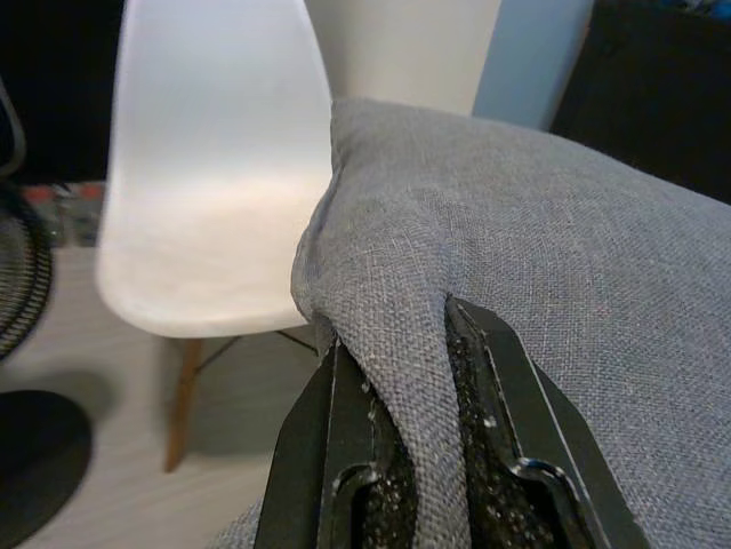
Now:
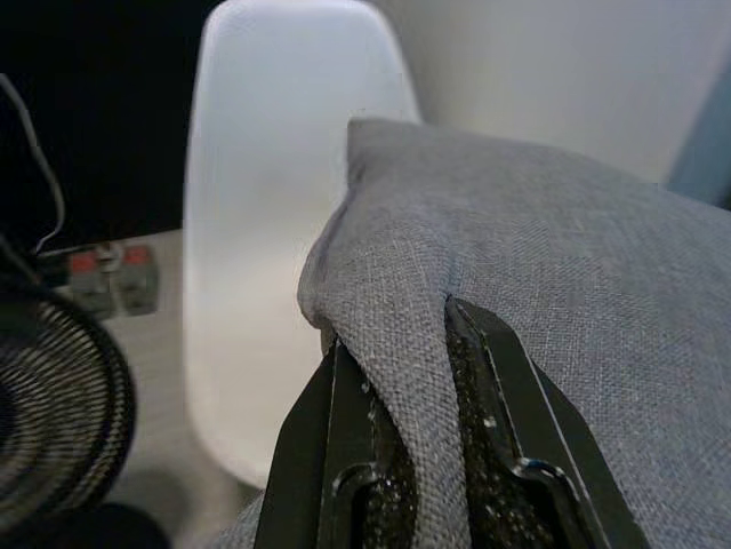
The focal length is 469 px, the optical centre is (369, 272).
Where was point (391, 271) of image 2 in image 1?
moved
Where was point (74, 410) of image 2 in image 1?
out of view
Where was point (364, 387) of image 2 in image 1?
on the gripper
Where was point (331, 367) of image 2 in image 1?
on the gripper
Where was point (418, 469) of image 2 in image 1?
on the gripper
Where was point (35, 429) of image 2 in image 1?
out of view
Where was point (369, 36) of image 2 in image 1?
out of view
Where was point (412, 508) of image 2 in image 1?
on the gripper
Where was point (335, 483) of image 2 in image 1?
on the gripper
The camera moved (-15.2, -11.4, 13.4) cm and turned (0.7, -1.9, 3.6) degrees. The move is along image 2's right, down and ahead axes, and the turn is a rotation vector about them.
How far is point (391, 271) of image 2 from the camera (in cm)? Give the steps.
Same point in image 1: it moved, so can't triangulate
Estimated depth ~ 9.3 cm
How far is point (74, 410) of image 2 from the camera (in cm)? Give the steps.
Same point in image 1: out of view, so can't triangulate
Estimated depth ~ 49.6 cm
